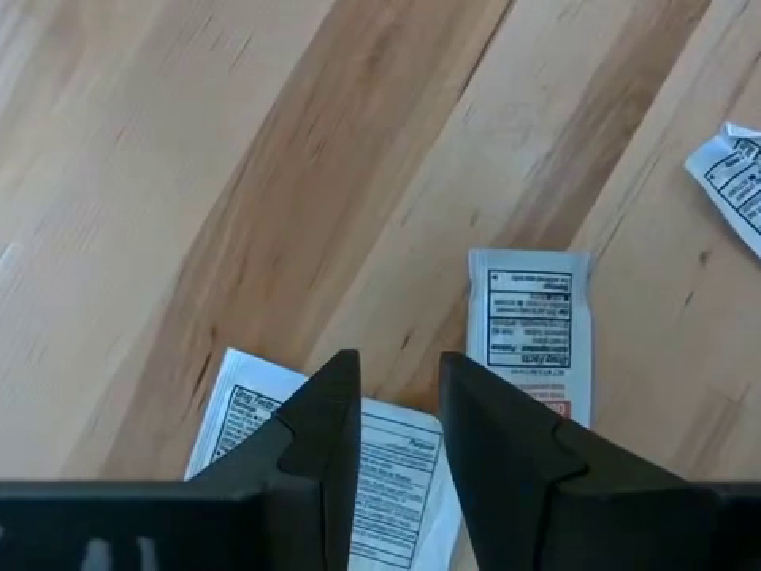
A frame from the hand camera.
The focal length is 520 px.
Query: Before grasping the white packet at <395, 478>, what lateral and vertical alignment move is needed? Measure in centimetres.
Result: 0.1 left, 3.5 down
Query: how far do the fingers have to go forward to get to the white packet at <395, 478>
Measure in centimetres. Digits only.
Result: 1.1
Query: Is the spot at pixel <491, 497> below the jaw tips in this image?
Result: yes
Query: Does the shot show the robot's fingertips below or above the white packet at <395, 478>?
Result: above
